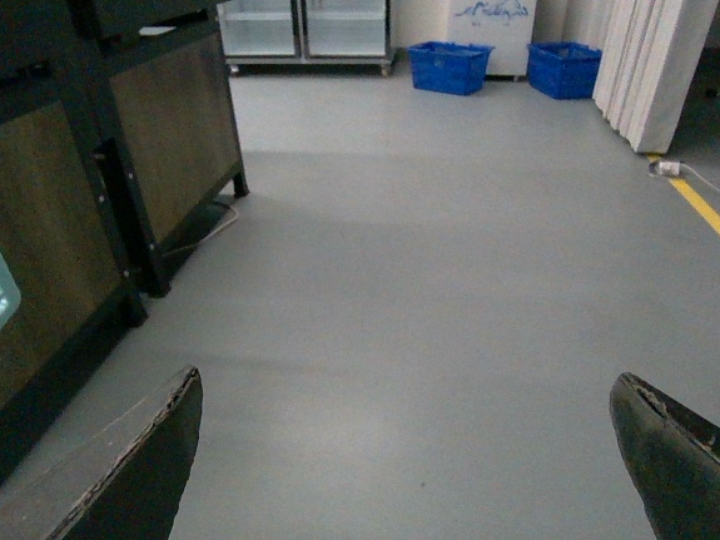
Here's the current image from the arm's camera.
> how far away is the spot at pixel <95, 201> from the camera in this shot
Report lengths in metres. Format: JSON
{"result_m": 0.970}
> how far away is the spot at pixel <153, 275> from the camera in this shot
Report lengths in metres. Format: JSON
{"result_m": 1.186}
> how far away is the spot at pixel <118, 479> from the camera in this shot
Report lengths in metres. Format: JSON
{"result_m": 0.070}
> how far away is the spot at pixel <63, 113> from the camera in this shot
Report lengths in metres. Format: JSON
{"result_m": 0.873}
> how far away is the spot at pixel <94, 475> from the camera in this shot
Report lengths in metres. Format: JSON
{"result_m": 0.068}
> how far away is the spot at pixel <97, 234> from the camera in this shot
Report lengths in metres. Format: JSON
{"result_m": 0.978}
